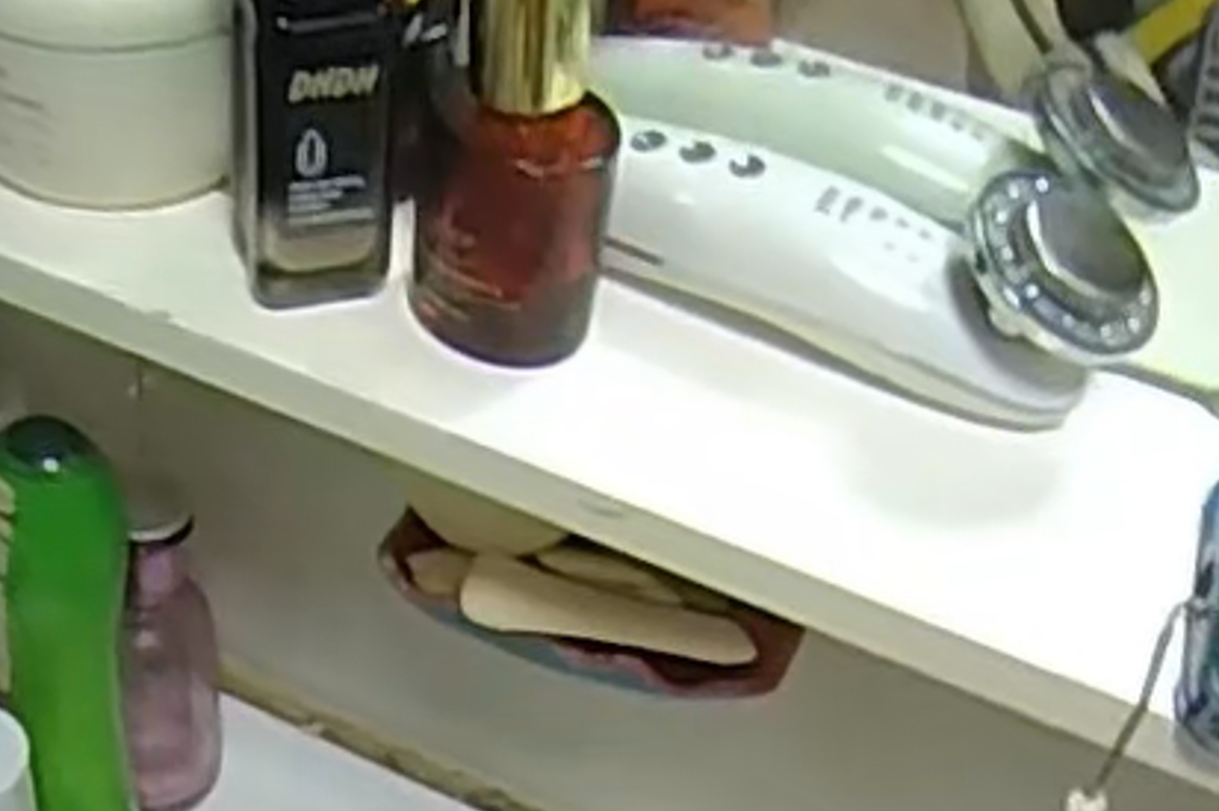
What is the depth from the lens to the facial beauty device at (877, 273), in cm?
42.1
